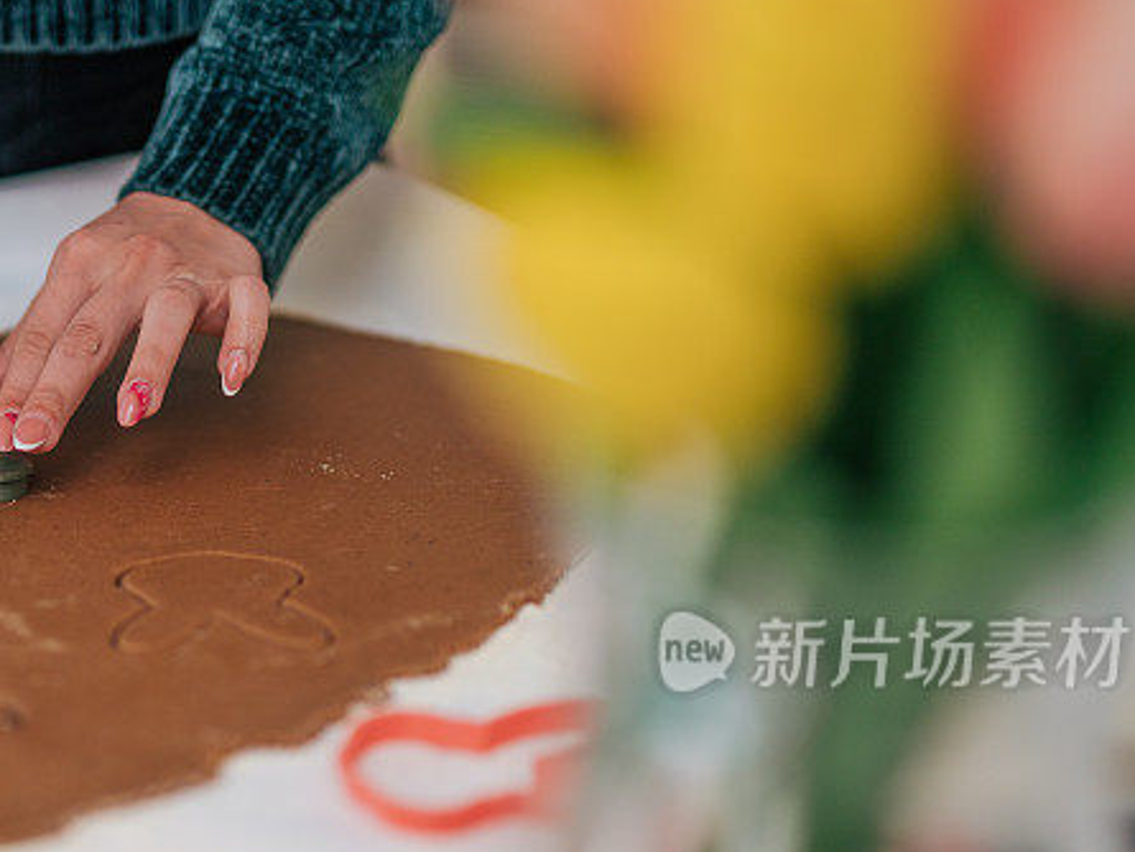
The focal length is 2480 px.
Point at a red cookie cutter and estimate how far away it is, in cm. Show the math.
Location: (468, 743)
Opposite edges: (343, 779), (580, 746)
Apparent size = √((580 − 343)² + (779 − 746)²) = 239 px
True size ≈ 8.1 cm
Distance = focal length × true size / apparent size = 2480 × 8.1 / 239 = 84.1 cm
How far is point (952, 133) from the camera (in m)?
0.527
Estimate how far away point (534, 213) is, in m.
0.554
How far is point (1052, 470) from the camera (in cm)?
54.0
